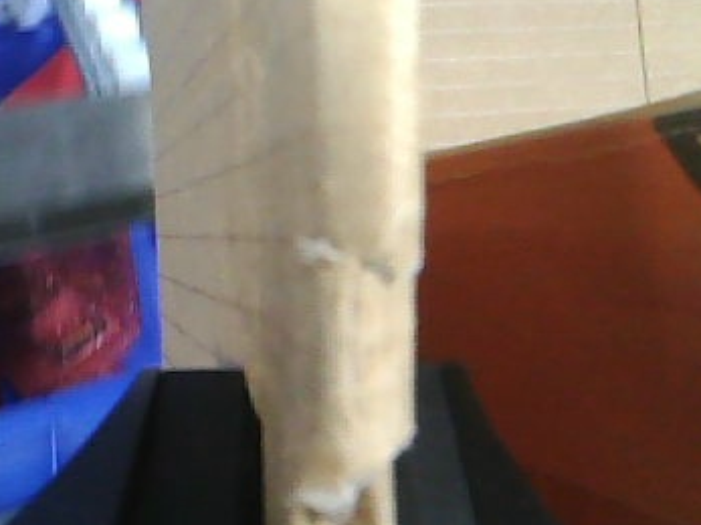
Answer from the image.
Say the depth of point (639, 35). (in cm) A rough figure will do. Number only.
32
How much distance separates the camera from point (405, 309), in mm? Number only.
76
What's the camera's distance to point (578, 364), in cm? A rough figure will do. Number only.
17
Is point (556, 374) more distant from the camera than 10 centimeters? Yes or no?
yes
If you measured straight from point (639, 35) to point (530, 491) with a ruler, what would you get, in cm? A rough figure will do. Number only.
26
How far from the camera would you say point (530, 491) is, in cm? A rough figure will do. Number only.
9
